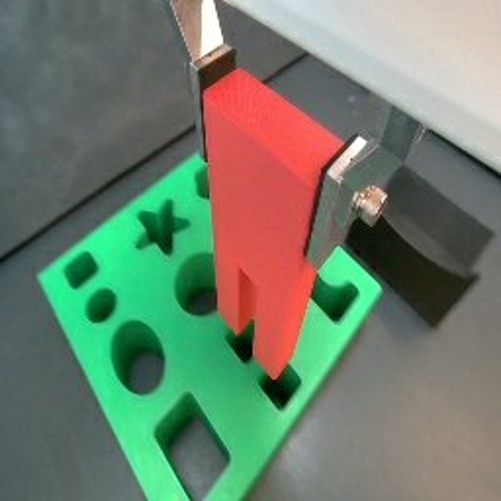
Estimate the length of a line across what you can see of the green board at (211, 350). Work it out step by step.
Actual size ≈ 24.1 cm
Opposite edges: (69, 252), (299, 411)
Apparent size = √((299 - 69)² + (411 - 252)²) = 280 px
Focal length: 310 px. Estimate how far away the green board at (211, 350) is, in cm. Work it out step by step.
Distance = focal length × actual size / apparent size = 310 × 24.1 / 280 = 26.7 cm
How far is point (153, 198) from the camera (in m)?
0.335
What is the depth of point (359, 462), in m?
0.264
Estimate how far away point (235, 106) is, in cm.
13.0
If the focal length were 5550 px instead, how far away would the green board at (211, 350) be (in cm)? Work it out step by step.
Distance = focal length × actual size / apparent size = 5550 × 24.1 / 280 = 477.7 cm
